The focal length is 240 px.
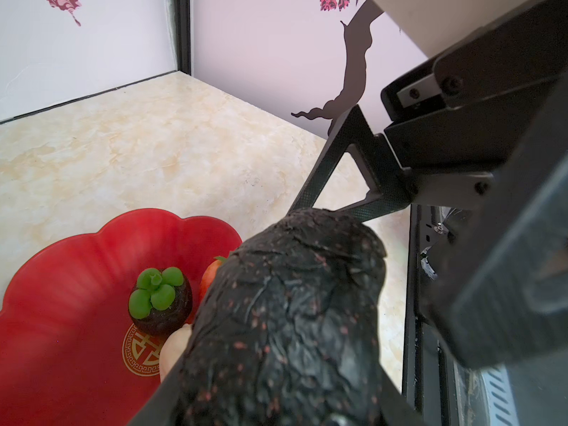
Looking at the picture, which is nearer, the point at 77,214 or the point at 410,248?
the point at 77,214

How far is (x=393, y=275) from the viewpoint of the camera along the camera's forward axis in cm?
39.1

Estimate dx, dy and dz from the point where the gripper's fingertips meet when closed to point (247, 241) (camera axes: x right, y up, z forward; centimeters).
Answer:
(-0.6, 3.9, -2.2)

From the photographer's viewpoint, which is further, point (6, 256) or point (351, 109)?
point (6, 256)

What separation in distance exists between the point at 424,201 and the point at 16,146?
55.4 centimetres

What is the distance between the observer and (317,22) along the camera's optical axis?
53.1cm

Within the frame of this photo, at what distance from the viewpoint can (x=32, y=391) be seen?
0.183 metres

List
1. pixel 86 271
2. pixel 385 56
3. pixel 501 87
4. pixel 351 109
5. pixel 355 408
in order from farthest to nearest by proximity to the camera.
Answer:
pixel 385 56, pixel 86 271, pixel 351 109, pixel 501 87, pixel 355 408

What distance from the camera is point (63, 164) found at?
0.352 m

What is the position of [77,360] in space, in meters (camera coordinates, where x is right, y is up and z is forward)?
(-0.192, -0.128, 0.215)

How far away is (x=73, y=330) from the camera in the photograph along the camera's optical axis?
0.223 m

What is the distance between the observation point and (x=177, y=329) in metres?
0.235

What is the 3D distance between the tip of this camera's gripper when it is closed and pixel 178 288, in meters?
0.168

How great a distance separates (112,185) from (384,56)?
0.587 m

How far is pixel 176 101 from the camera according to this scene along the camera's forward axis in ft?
1.841

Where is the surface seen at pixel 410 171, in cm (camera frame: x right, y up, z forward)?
(7.7, 2.4, 15.0)

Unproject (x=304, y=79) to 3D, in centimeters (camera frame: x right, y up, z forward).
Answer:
(5.1, 32.8, 61.5)

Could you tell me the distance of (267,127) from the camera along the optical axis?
23.13 inches

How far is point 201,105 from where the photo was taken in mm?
578

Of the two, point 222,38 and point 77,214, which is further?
point 222,38

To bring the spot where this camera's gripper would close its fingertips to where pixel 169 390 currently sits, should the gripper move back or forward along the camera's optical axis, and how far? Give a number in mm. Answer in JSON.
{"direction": "back", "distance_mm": 35}

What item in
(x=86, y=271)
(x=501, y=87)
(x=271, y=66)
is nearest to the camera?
(x=501, y=87)

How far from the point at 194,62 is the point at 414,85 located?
2.568ft

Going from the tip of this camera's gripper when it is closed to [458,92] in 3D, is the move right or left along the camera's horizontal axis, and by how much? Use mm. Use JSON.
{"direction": "right", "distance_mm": 75}

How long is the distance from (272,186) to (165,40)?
0.552 meters

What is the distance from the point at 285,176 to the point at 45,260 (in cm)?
36.9

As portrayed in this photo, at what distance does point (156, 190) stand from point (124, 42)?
0.436 meters
